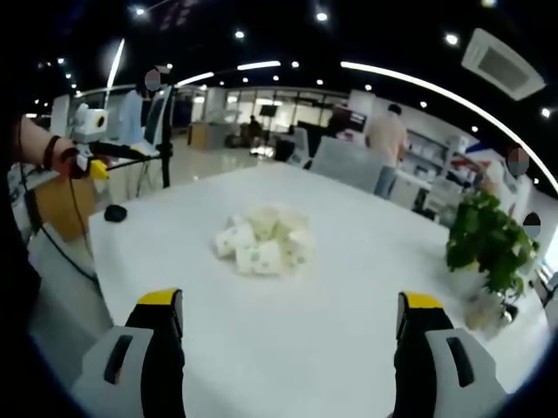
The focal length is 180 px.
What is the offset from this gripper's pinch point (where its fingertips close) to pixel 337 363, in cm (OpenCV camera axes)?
(6.5, 17.8, 7.8)

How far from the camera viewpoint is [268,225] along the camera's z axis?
1.321 feet

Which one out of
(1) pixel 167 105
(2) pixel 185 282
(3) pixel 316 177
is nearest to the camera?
(2) pixel 185 282

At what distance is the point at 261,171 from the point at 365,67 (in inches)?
129.01

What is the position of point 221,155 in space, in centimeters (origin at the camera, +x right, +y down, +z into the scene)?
(-169.6, -144.9, 436.7)

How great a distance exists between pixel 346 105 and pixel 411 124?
75.43 inches

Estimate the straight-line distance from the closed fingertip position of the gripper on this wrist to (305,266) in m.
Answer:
0.285

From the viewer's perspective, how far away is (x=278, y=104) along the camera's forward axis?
522.5 cm

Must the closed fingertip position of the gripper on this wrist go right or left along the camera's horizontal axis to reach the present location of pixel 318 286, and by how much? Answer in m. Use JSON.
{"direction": "right", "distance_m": 0.051}

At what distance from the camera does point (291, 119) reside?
5289 millimetres

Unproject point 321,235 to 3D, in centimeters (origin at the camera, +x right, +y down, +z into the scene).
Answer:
(9.7, 6.9, 53.3)

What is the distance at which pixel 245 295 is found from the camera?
30.4 cm

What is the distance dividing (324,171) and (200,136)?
15.057 feet

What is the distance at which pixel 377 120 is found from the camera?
2.021 m

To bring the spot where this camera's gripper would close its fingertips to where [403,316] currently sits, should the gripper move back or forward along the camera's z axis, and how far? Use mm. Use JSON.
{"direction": "back", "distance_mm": 54}

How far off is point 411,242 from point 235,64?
557.5 centimetres

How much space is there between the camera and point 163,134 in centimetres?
60.3

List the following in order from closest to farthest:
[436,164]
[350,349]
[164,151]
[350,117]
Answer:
1. [350,349]
2. [164,151]
3. [350,117]
4. [436,164]

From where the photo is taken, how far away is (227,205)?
1.953ft

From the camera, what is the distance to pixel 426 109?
3.230 m

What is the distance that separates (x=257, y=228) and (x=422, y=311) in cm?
36.1

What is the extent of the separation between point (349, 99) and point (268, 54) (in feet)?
8.275

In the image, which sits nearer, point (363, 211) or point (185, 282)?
point (185, 282)

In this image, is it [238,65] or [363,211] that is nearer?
[363,211]

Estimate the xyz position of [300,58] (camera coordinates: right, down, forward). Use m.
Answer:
(0.291, -3.695, 3.312)

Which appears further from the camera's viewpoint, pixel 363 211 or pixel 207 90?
pixel 207 90

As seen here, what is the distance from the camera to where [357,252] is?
0.487 m
